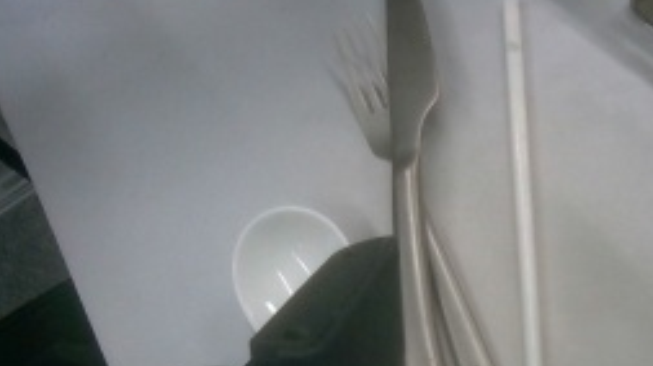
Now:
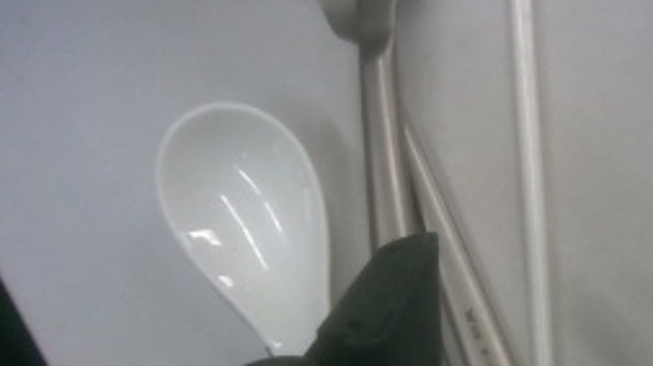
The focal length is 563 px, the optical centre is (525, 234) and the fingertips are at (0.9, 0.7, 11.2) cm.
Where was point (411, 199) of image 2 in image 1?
[429, 280]
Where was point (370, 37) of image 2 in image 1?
[401, 155]
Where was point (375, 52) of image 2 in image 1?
[404, 166]
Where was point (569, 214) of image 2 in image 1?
[558, 289]
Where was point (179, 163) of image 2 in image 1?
[251, 252]
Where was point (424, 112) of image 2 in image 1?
[442, 211]
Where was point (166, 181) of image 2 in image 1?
[240, 265]
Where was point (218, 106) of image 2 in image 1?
[284, 209]
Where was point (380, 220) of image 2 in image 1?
[404, 295]
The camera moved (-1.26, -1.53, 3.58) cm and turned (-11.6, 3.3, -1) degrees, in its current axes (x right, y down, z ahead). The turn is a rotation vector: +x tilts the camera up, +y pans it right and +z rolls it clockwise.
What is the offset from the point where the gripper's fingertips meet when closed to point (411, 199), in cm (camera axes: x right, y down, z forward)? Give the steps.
Match in image 1: (429, 280)
Lens distortion: small
Corrected for the turn = (429, 280) rotated by (11.6, -3.3, 1) degrees = (395, 163)
Shift in y = 163 - 199 = -36 px
Pixels from centre = 163 - 234 = -71 px
Depth = (focal length × move down - pixels from centre × move ahead) / shift = (563 × (-1.53) - (-71) × 3.58) / (-36) = (-861.39 - (-254.18)) / (-36) = -607.21 / (-36) = 16.9 cm
Right of the camera = (x - centre x) × depth / focal length = (411 - 525) × 16.9 / 563 = -3.4 cm
Down from the camera = (y - centre y) × depth / focal length = (199 - 234) × 16.9 / 563 = -1.1 cm
Offset = (right, down, depth) - fingertips = (-3.4, -1.1, 16.9) - (0.9, 0.7, 11.2) = (-4.3, -1.8, 5.7) cm
Is that point where the fingertips would close? no
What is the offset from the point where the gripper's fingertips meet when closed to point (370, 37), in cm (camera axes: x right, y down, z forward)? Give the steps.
Match in image 1: (401, 155)
Lens distortion: small
Corrected for the turn = (401, 155) rotated by (11.6, -3.3, 1) degrees = (362, 29)
Shift in x = 362 - 370 = -8 px, too small to triangulate
Depth ≈ 16.4 cm
Right of the camera = (x - centre x) × depth / focal length = (370 - 525) × 16.4 / 563 = -4.5 cm
Down from the camera = (y - centre y) × depth / focal length = (37 - 234) × 16.4 / 563 = -5.7 cm
Offset = (right, down, depth) - fingertips = (-4.5, -5.7, 16.4) - (0.9, 0.7, 11.2) = (-5.4, -6.4, 5.2) cm
Is that point where the fingertips would close? no
